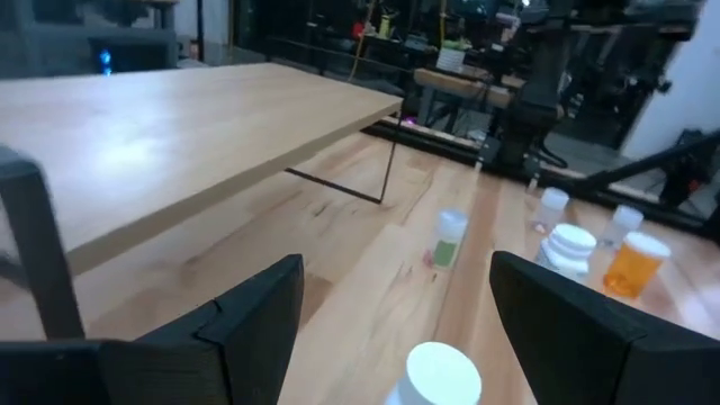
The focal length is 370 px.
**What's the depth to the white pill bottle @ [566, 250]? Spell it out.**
Thirty-four centimetres.

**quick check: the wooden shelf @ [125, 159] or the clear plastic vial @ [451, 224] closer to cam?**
The wooden shelf.

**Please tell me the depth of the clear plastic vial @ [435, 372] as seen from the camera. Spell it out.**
Eighteen centimetres.

